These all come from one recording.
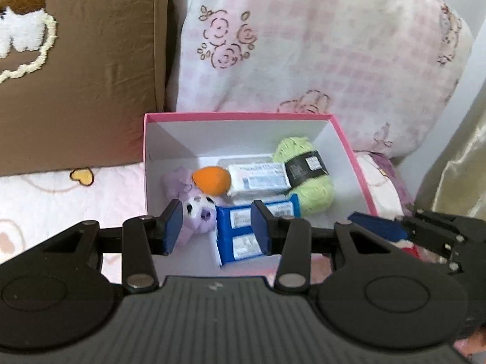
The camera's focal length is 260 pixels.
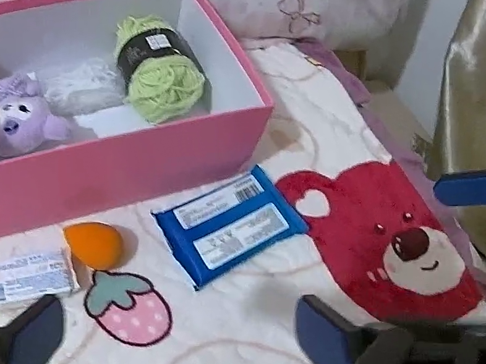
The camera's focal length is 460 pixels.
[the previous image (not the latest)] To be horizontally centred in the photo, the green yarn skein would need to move left.
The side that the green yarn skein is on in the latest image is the left.
